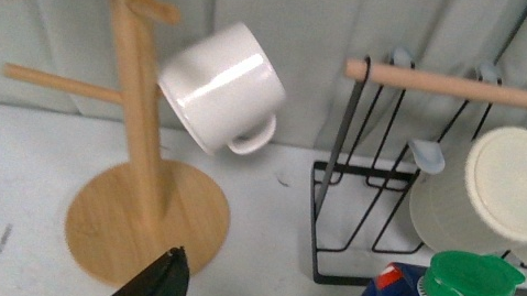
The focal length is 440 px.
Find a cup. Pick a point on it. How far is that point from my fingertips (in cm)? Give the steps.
Where the fingertips would meet: at (359, 252), depth ≈ 10.2 cm
Cup: at (222, 87), depth ≈ 27.2 cm
Ahead = object depth - fingertip depth = 27.2 - 10.2 = 17.0 cm
Right of the fingertips ≈ -7.0 cm
Down from the fingertips ≈ -6.6 cm
Straight-line distance = √(ahead² + right² + down²) = √(17.0² + (-7.0)² + (-6.6)²) = 19.5 cm
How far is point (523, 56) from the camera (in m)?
0.357
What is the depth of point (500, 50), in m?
0.368
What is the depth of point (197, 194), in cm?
38.6
